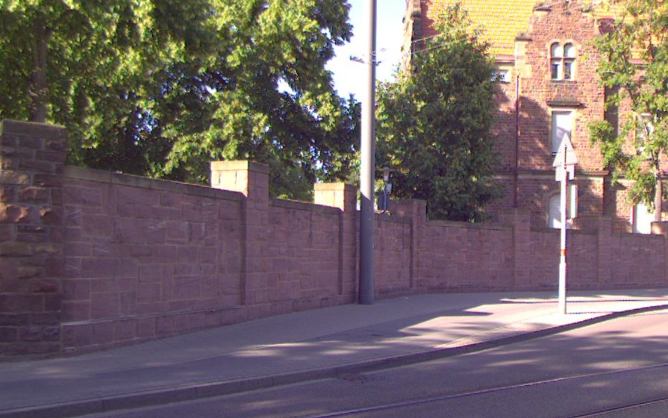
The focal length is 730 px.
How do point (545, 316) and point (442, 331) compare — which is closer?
point (442, 331)

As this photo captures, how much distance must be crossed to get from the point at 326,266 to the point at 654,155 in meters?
34.1

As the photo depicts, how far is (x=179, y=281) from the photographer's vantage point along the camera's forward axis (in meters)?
11.5

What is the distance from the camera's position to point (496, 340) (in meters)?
12.0

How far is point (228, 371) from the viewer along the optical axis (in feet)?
27.2

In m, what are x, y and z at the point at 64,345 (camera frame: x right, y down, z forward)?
(-3.34, 1.63, 9.25)

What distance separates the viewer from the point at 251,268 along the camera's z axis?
13.2 meters

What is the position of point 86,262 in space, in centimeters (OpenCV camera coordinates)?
(-319, 67, 970)

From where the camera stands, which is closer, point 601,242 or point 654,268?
point 601,242

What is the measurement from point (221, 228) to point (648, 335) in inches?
302

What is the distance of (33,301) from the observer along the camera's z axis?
29.7ft

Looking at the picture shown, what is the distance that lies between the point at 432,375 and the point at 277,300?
5.84 meters

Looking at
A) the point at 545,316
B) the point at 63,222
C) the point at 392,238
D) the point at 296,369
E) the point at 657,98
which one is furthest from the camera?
the point at 657,98

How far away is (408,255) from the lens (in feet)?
68.8

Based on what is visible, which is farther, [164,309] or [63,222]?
[164,309]

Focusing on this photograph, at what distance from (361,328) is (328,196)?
5.36 metres

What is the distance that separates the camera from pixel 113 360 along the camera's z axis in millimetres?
8797

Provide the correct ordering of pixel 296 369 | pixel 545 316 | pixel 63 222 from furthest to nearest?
1. pixel 545 316
2. pixel 63 222
3. pixel 296 369

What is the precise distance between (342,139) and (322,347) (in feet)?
84.0

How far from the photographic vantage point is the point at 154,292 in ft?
35.8

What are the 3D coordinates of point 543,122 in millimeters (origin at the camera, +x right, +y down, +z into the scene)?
(12401, -4918, 43078)

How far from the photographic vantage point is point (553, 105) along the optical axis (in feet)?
142

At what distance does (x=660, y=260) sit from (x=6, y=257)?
89.4ft
